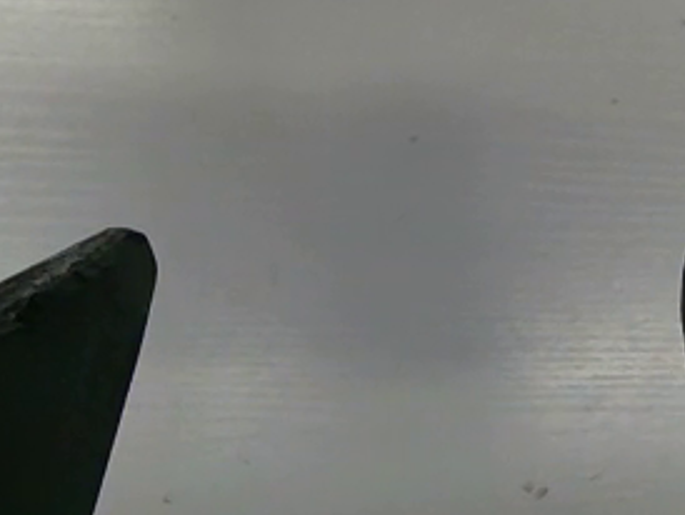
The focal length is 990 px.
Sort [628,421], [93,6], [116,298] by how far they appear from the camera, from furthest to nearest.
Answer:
[628,421], [93,6], [116,298]

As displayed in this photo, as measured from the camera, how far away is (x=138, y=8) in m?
0.269

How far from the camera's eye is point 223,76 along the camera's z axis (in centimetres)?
27.7

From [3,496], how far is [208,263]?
18.1 cm

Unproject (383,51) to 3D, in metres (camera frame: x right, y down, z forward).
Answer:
(0.012, -0.060, 0.281)

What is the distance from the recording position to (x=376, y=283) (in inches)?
11.81

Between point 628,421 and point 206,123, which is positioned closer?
point 206,123

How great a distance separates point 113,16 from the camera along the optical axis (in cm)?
26.9

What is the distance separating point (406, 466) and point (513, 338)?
0.173 feet

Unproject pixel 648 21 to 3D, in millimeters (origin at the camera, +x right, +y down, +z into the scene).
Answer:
(94, -72, 288)

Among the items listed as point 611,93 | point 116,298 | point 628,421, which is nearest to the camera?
point 116,298

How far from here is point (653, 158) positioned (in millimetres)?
301

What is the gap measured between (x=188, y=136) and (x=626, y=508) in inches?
7.54

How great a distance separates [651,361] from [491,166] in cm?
8.8

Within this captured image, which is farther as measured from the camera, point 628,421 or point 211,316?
point 628,421

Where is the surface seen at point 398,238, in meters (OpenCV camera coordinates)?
(0.017, -0.006, 0.297)

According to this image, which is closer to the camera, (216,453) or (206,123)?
(206,123)

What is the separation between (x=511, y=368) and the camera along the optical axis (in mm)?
314

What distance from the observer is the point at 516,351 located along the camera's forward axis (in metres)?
0.313

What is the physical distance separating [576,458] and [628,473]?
2.1 centimetres

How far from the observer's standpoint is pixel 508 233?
0.301 meters

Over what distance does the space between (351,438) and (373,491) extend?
0.020m

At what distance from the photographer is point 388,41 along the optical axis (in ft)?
0.918
